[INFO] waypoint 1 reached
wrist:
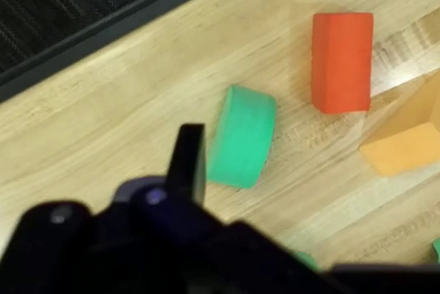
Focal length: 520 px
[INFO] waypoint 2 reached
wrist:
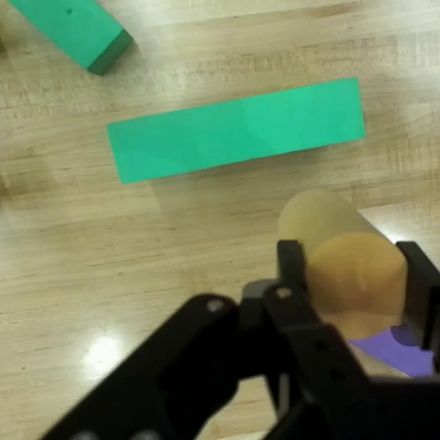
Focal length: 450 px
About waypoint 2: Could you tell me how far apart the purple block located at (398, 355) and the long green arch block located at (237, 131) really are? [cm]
About 21.5 centimeters apart.
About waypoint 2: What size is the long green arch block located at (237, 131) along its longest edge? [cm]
That's around 15.1 centimeters.
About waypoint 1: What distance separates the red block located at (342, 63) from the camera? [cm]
Estimated at 38.6 centimeters.
